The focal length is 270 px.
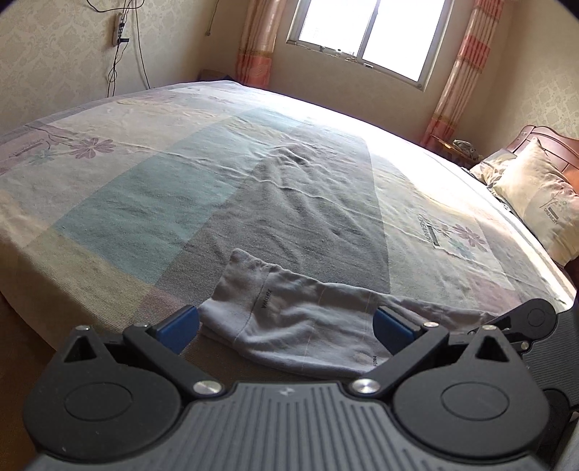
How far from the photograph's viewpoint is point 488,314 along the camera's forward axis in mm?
298

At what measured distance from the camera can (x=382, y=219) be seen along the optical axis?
17.26 inches

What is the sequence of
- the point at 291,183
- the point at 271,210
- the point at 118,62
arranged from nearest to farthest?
the point at 271,210, the point at 291,183, the point at 118,62

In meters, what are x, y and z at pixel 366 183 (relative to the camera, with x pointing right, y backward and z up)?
(0.173, -0.560, 0.133)

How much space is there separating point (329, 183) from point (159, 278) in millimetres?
362

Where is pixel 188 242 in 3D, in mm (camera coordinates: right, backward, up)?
(-107, -281, 2)

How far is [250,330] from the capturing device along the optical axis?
20.8 centimetres

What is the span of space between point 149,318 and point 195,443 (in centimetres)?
19.2

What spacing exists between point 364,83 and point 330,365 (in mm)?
2633

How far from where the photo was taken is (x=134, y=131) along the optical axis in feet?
1.592

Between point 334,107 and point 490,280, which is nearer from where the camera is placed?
point 490,280

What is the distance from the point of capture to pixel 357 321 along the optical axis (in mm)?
250

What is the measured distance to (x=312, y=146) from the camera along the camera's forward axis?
66.1 cm

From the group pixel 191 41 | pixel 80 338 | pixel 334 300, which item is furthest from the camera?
pixel 191 41

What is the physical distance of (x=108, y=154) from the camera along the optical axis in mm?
386

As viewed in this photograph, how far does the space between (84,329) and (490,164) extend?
6.583 ft

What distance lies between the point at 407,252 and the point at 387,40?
2.657 metres

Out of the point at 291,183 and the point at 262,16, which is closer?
the point at 291,183

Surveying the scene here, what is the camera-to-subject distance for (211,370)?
185 mm

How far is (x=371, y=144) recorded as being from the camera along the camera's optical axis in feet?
3.055

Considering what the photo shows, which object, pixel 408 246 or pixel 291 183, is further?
pixel 291 183

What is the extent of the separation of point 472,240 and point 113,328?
26.73 inches

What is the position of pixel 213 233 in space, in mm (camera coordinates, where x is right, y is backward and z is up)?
(-84, -304, 13)
